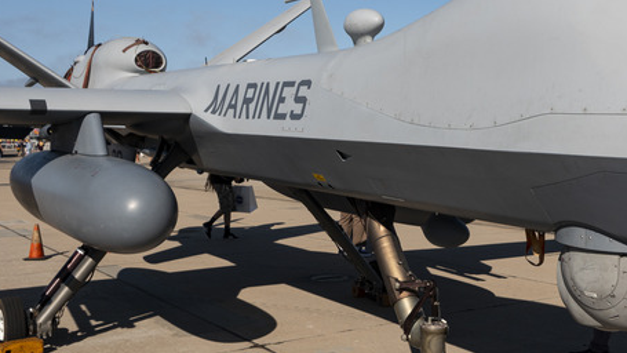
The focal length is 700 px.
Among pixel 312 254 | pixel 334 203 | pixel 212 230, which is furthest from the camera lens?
pixel 212 230

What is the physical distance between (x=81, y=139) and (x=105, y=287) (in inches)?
170

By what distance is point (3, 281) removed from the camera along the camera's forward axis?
11.4 meters

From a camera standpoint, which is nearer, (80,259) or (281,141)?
(281,141)

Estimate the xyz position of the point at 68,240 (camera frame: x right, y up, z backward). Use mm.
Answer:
(-5358, -1404, -16148)

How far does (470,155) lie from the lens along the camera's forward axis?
4528 mm

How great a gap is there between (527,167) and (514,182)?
199mm

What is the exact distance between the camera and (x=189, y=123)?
7726mm

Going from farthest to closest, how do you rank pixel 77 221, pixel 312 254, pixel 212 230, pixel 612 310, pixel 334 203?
pixel 212 230 > pixel 312 254 > pixel 334 203 > pixel 77 221 > pixel 612 310

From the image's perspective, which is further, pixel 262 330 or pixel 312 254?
pixel 312 254

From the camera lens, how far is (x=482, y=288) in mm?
10164

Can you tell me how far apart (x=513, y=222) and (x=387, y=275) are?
1.63m

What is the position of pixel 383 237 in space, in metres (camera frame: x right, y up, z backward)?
(0.65, -0.56, -6.33)

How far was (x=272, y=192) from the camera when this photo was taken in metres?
28.7

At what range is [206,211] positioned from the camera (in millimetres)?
21756

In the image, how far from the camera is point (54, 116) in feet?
24.4

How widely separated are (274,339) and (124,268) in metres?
5.47

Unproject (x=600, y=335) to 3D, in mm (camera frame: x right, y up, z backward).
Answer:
(2737, -1528, -6427)

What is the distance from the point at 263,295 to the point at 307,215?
9884mm

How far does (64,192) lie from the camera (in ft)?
21.4

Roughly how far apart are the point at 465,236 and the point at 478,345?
120cm

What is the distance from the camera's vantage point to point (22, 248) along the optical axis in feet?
48.7

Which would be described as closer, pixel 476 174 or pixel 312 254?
pixel 476 174
